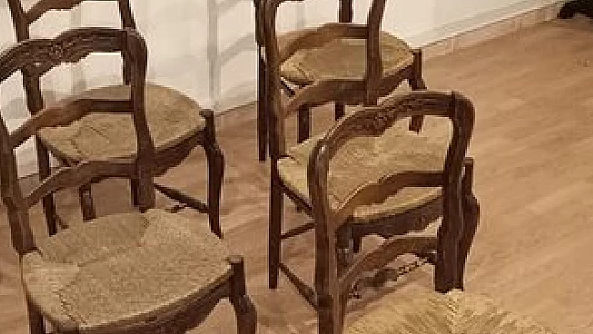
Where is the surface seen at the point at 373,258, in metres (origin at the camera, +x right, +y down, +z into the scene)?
(0.16, 0.19, 2.22)

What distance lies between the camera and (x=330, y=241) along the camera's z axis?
2.09m

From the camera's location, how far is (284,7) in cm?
397

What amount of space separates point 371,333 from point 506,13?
9.23 ft

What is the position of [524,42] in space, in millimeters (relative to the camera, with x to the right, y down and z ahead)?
(960, -521, 4644)

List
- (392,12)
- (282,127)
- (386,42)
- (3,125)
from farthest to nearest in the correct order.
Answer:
(392,12) > (386,42) > (282,127) > (3,125)

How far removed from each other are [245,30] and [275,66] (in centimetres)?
107

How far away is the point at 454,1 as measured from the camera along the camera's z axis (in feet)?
14.8

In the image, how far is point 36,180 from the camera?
11.6 feet

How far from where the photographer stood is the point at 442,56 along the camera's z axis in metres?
4.53

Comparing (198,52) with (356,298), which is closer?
(356,298)

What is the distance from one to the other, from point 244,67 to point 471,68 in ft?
3.31

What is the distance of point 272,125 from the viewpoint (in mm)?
2863

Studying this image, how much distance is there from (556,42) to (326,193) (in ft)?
9.37

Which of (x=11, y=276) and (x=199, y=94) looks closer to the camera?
(x=11, y=276)

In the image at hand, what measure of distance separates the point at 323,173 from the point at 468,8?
273 cm

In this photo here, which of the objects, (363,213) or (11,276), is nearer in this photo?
(363,213)

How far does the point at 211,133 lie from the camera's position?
294 centimetres

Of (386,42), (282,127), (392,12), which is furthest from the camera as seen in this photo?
(392,12)

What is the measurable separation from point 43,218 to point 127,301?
1207 millimetres

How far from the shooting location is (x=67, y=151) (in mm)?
2898

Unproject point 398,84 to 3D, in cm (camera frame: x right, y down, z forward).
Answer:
(31, -25, 335)

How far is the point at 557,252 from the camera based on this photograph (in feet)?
10.6
